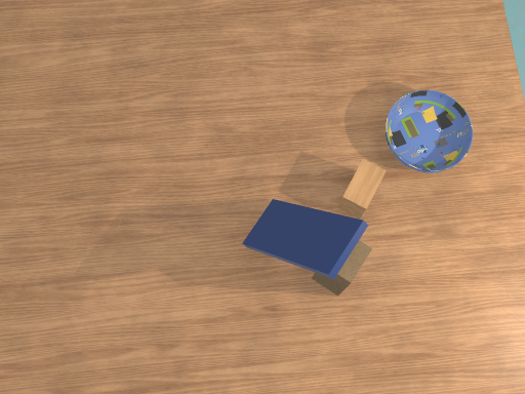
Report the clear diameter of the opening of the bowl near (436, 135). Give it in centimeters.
Approx. 12.3 cm

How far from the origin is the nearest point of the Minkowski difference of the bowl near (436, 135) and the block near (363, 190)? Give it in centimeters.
Approx. 3.3 cm

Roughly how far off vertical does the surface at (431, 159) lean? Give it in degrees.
Approx. 88 degrees

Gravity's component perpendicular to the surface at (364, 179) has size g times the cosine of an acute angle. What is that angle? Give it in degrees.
Approx. 0 degrees

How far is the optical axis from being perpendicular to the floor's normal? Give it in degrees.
Approx. 74 degrees

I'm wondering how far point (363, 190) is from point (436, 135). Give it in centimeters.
Approx. 16.4 cm

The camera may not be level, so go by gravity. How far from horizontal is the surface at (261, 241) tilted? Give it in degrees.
Approx. 50 degrees

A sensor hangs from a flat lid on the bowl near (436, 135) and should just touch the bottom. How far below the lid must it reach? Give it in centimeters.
Approx. 3.4 cm

